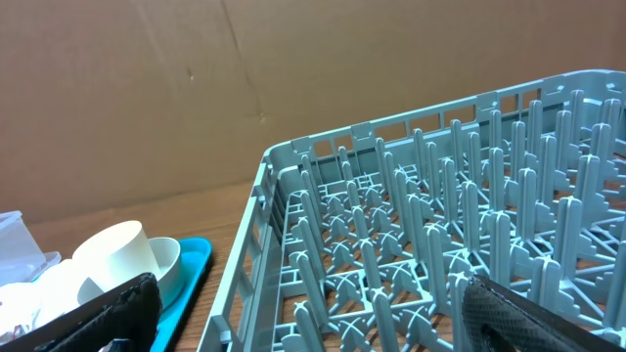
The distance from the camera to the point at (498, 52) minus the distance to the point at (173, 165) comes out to -14 cm.
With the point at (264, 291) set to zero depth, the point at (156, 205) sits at 38 cm.
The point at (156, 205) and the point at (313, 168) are 38 cm apart.
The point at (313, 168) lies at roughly 51 cm from the camera.
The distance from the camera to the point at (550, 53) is 52 cm.
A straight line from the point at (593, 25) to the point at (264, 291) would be 64 cm long.
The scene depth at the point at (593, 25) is 50 cm.
